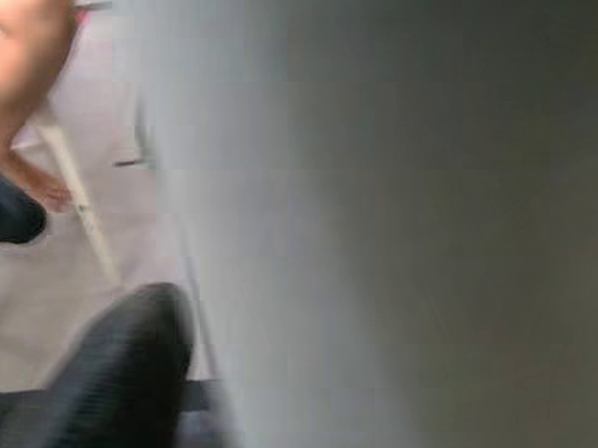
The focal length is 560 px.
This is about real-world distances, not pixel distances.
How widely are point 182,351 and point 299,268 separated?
1.34 inches

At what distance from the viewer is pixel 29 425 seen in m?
0.061

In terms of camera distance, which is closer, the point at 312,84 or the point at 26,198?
the point at 312,84

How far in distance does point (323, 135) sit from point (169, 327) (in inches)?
1.73

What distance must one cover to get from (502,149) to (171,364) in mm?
54

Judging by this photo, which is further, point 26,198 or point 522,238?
point 26,198

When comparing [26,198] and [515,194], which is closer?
[515,194]

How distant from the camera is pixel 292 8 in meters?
0.048

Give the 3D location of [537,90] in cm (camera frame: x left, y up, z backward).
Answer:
(-2.1, 1.2, -4.8)

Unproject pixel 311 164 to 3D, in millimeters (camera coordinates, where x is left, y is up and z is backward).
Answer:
(-1, 6, -53)

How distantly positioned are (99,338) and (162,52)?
4.3cm

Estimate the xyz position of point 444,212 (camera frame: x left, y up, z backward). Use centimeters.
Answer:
(-1.4, 0.1, -5.3)

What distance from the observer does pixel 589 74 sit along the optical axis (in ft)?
0.157

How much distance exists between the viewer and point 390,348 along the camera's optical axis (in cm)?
5.9

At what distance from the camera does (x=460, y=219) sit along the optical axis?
0.053 metres

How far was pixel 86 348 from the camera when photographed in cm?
7.4

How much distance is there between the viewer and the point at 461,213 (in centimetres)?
5.3

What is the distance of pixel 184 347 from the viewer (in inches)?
3.29

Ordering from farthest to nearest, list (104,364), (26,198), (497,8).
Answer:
(26,198), (104,364), (497,8)

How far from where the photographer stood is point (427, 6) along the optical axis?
0.155 feet

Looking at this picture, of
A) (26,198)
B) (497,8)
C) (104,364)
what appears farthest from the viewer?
(26,198)
